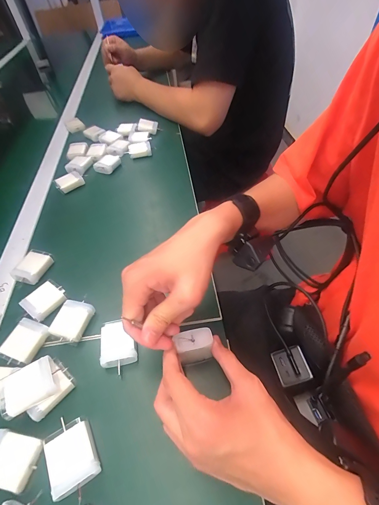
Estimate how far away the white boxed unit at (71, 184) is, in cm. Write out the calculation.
Edges: (57, 188), (81, 176)
Actual span ~ 5.5 cm
Span in the image = sqrt((81 - 57)**2 + (188 - 176)**2) = 27 px
Focal length ~ 260 px
Depth = focal length * actual span / span in the image = 260 * 5.5 / 27 = 53.0 cm
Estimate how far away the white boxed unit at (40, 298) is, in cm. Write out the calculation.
Edges: (28, 314), (61, 286)
Actual span ~ 5.9 cm
Span in the image = sqrt((61 - 28)**2 + (314 - 286)**2) = 43 px
Depth = focal length * actual span / span in the image = 260 * 5.9 / 43 = 35.7 cm
